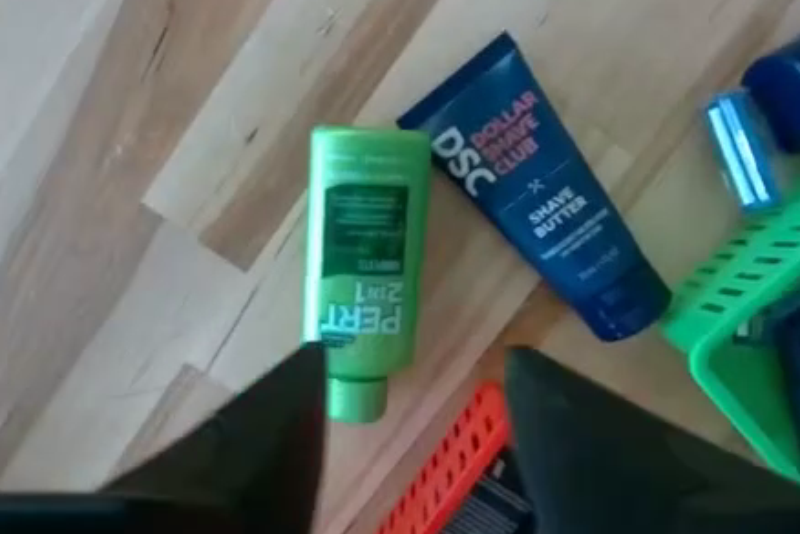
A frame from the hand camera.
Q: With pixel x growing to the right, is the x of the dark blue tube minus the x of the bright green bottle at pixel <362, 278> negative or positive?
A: positive
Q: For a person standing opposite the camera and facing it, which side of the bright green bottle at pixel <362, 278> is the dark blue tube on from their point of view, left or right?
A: left
